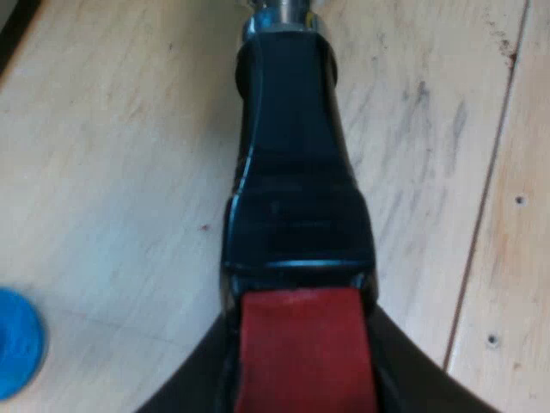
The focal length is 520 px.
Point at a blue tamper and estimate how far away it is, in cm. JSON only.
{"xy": [17, 340], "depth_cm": 21.4}
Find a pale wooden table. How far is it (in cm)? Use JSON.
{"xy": [113, 129], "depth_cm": 26.4}
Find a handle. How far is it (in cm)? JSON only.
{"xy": [292, 172], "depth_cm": 9.7}
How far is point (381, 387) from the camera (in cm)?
8.2
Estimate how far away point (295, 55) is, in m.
0.121
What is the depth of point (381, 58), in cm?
28.2
